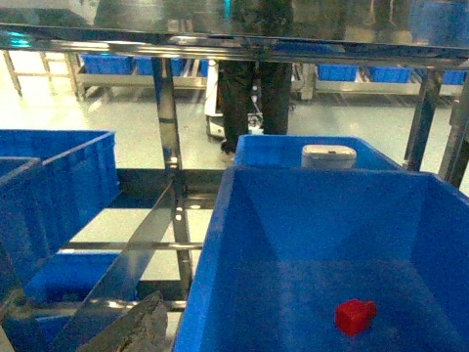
where's the red block from the tool tip, lateral vertical and depth
Use a full sentence.

I can touch the red block with my fingertips by moving 71 mm right, 301 mm down and 315 mm forward.

